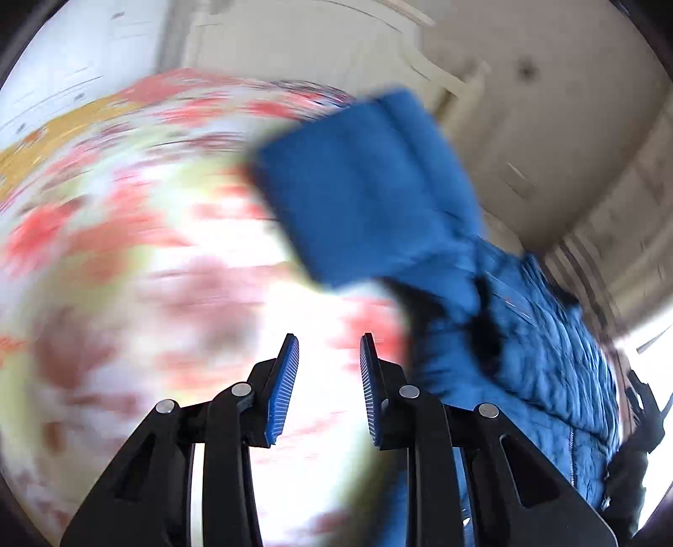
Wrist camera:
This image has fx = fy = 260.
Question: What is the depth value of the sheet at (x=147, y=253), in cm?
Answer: 13.7 centimetres.

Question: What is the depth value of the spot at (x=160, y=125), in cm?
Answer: 20.7 centimetres.

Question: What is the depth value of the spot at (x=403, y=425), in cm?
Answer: 6.8 centimetres.

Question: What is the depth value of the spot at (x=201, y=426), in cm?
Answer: 6.4 centimetres.

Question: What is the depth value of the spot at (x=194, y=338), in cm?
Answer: 13.0 centimetres.

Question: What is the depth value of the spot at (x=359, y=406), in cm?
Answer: 17.2 centimetres.

